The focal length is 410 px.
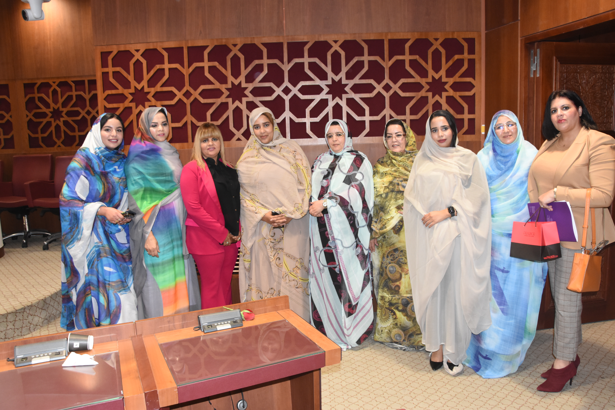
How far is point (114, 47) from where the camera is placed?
3.59m

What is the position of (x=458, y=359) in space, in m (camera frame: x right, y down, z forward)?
(0.94, 0.96, 2.58)

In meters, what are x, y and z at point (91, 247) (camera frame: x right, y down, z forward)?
(-1.34, 0.26, 2.57)

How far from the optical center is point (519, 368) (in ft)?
8.80

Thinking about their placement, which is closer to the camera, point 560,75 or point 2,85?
point 560,75

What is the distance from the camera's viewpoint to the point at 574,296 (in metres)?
2.35

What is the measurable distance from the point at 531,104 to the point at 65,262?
3508 mm

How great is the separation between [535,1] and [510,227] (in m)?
1.82

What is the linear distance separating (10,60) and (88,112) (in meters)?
1.45

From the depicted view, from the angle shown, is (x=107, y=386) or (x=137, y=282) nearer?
(x=107, y=386)

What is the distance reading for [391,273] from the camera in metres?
2.95

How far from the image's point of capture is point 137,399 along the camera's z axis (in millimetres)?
1197

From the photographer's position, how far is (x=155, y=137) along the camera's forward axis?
273 centimetres

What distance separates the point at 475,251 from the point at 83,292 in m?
2.40

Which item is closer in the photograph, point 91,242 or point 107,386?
point 107,386

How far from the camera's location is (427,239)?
8.52ft

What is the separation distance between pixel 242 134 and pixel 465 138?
6.48 ft

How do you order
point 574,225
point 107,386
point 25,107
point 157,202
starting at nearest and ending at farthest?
point 107,386 → point 574,225 → point 157,202 → point 25,107

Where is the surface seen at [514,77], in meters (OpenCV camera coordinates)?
(1.65, -1.02, 3.30)

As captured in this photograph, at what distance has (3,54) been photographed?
6348 millimetres

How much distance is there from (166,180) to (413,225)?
5.38ft

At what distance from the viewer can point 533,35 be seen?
315cm

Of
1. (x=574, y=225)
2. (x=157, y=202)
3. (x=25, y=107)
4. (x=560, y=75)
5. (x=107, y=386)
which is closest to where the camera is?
(x=107, y=386)
